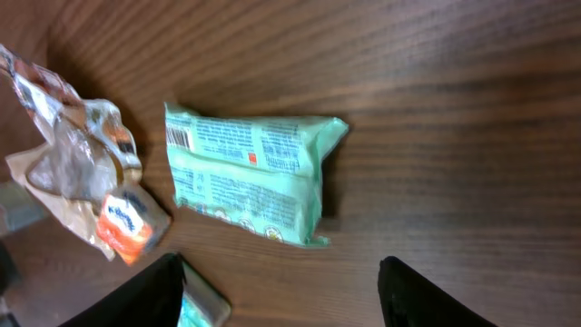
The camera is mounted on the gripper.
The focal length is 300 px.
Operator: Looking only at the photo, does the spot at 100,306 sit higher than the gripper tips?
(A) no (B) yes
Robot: (A) no
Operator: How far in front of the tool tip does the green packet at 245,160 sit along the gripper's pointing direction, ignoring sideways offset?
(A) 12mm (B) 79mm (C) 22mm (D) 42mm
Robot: (B) 79mm
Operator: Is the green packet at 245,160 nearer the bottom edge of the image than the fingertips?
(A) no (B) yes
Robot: (A) no
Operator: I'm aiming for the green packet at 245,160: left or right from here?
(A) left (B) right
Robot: (A) left
